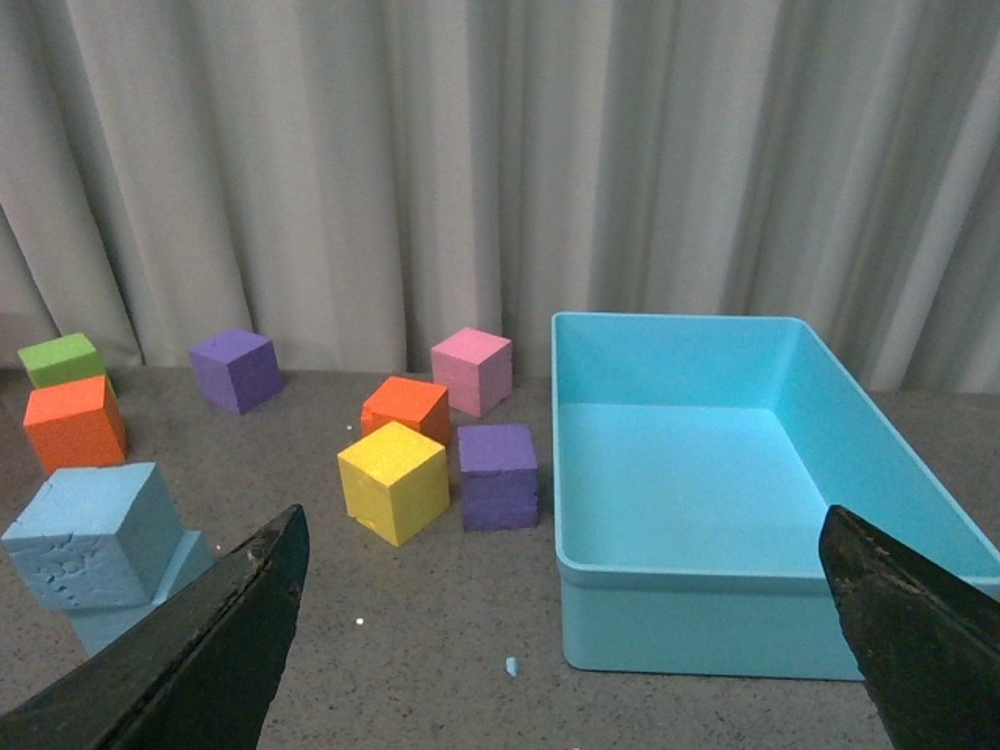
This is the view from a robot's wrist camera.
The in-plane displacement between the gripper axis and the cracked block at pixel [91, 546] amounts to 224 millimetres left and 167 millimetres down.
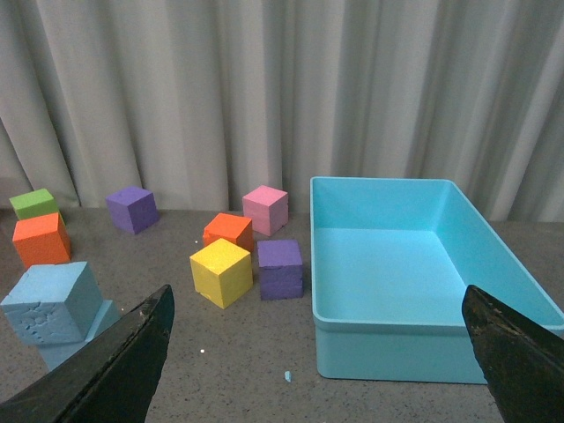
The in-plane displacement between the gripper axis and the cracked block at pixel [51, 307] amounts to 224 millimetres left and 167 millimetres down.
